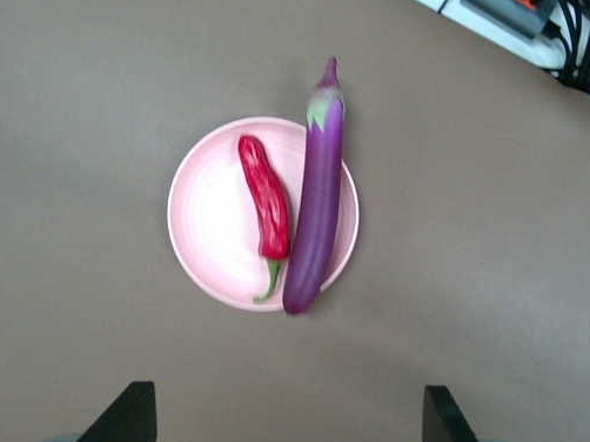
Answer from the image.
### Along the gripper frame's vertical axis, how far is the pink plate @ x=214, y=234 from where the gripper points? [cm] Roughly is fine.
up 4

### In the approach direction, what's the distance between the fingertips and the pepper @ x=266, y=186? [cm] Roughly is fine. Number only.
30

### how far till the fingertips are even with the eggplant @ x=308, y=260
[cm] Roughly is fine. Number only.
28

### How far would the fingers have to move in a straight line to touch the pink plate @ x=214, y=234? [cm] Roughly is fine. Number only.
35

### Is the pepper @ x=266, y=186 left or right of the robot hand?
left

